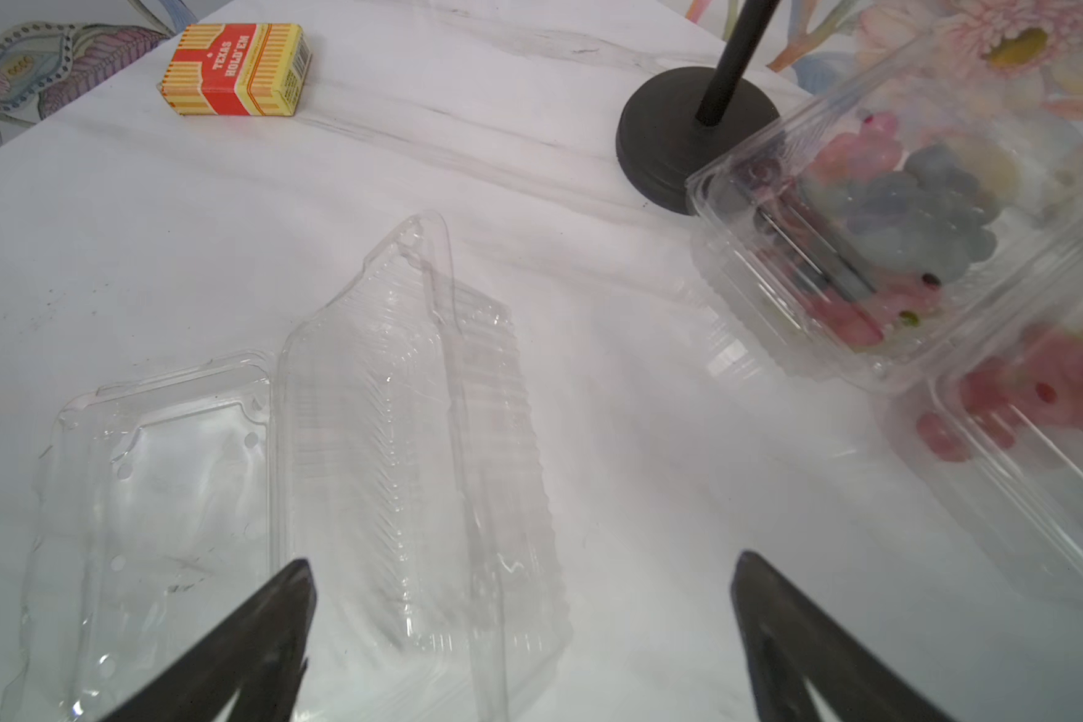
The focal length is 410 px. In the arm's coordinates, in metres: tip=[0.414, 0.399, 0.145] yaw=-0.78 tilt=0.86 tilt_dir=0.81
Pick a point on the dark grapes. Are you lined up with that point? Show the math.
Dark grapes: at (900, 211)
Where the gripper would land if lowered vertically: (524, 564)
Offset right in the image: about 0.177 m
Offset up in the image: about 0.144 m
Image right, in the arm's axes = (cos(yaw), sin(yaw)) = (cos(-0.78), sin(-0.78)) = (0.711, -0.703)
Image up, in the arm's axes = (-sin(yaw), cos(yaw)) = (0.703, 0.711)
Move = offset right * image right + offset up * image up = 0.177 * (0.711, -0.703) + 0.144 * (0.703, 0.711) = (0.227, -0.022) m
Target = tip + move = (0.414, 0.399) + (0.227, -0.022) = (0.641, 0.377) m
Distance to move = sqrt(0.227^2 + (-0.022)^2) = 0.228 m
Lined up (within 0.02 m)? 0.228 >= 0.02, so no
